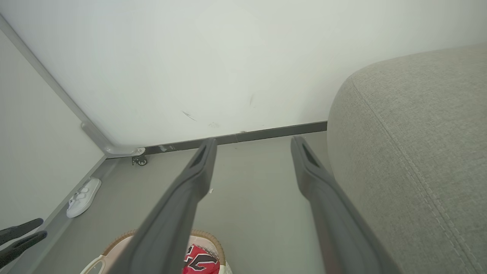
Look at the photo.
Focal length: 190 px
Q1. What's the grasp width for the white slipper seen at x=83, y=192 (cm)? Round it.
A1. 7 cm.

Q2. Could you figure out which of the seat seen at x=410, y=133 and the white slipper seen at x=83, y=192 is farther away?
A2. The white slipper.

